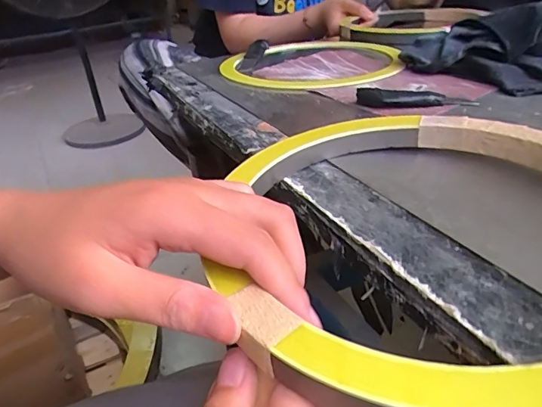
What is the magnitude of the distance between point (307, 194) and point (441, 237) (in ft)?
0.274

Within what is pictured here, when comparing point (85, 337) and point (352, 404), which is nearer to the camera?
point (352, 404)

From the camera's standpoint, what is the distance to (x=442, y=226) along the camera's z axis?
0.764 ft

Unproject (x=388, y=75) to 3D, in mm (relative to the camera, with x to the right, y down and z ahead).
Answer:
(127, -138, 465)

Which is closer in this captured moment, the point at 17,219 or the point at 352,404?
the point at 352,404

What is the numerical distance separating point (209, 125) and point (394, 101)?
165 millimetres

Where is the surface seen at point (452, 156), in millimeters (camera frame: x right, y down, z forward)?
(124, -32, 297)

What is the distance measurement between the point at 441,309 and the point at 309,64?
1.280 ft

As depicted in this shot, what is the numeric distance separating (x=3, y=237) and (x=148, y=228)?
0.076m

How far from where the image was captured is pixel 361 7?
66.7 cm

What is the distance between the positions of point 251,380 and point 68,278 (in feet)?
0.272

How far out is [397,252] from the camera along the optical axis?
0.216 metres

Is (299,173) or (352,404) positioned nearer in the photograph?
(352,404)

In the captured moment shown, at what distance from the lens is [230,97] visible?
17.40 inches

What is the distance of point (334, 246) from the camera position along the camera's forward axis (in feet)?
0.790

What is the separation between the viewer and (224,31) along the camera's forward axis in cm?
91.2

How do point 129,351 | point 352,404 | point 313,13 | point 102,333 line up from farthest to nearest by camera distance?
point 102,333, point 129,351, point 313,13, point 352,404

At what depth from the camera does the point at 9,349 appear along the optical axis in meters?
0.690

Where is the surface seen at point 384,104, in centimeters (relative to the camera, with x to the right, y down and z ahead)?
(9.8, -8.6, 37.6)

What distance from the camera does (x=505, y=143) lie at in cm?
27.7

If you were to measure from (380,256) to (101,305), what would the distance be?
0.130 m

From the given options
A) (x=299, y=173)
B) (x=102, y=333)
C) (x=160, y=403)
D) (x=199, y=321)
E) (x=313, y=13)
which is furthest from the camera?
(x=102, y=333)

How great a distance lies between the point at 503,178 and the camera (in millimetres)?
268
